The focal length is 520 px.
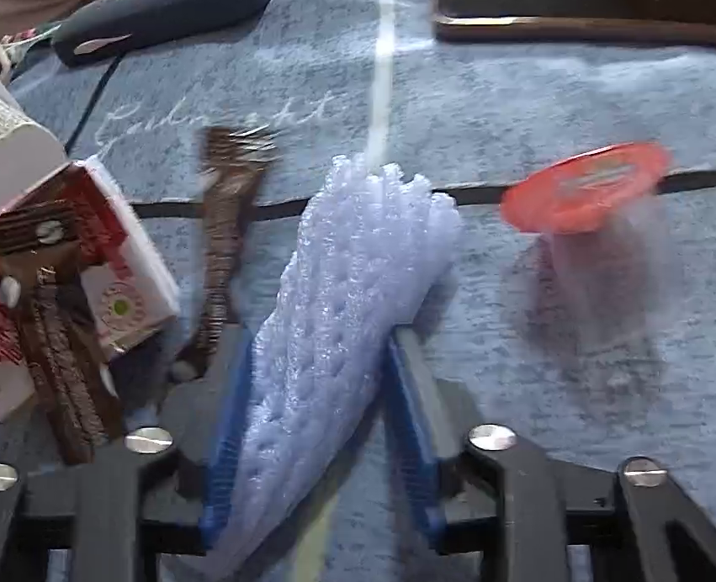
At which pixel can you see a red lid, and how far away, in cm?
(586, 182), 11.5 cm

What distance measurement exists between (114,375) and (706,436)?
167 mm

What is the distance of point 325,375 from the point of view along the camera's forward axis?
11.4 cm

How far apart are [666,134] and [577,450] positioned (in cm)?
11.0

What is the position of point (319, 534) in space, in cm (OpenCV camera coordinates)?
(-0.8, 6.1, 11.9)

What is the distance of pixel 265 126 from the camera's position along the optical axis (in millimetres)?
196

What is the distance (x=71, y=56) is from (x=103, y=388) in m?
0.235

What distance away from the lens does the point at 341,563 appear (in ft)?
0.373

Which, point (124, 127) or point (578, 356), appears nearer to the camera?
point (578, 356)

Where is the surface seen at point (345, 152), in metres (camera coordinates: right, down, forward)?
(-0.004, -0.049, 0.179)

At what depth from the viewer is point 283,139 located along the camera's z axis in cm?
19.0

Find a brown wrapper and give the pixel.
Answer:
[228, 212]

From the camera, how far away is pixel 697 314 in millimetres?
122

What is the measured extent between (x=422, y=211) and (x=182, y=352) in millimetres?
80

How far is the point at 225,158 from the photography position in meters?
0.184

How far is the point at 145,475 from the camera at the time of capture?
0.238 ft

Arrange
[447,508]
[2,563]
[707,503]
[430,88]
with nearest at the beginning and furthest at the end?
[2,563], [447,508], [707,503], [430,88]

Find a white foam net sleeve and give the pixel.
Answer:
[342, 296]

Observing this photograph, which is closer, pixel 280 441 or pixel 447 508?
pixel 447 508

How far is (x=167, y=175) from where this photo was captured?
0.190 m
